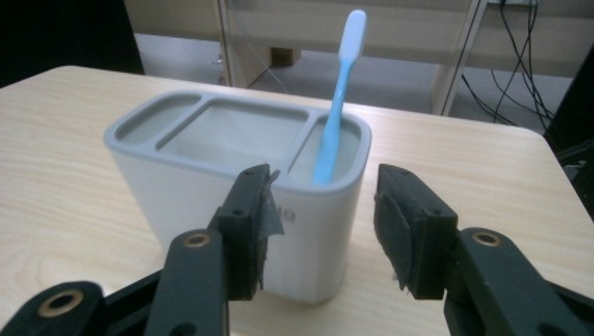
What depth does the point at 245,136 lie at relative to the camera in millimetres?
221

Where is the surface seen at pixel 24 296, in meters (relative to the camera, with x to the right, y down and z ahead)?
(-0.193, 0.091, 0.214)

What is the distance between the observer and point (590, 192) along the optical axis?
3.407ft

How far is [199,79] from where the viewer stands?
1.979 meters

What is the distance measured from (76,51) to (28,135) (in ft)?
3.563

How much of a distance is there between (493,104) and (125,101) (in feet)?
6.055

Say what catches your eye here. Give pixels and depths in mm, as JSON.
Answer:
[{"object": "holder", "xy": [212, 189], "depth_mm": 161}, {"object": "toothbrush", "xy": [336, 114], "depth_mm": 180}]

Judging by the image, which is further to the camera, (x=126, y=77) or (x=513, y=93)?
(x=513, y=93)

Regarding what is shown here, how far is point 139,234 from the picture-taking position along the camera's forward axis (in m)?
0.257

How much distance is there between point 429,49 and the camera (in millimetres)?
1336

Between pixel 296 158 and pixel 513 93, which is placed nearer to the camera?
pixel 296 158

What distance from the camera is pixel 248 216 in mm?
72

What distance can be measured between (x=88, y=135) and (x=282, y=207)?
13.38 inches

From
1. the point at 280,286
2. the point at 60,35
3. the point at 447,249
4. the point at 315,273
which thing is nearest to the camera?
the point at 447,249

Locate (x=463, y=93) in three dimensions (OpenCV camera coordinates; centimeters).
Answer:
(97.6, -43.9, 177.6)

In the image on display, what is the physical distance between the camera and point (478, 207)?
278 mm

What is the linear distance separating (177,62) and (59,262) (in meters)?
2.256

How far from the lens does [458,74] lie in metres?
1.364
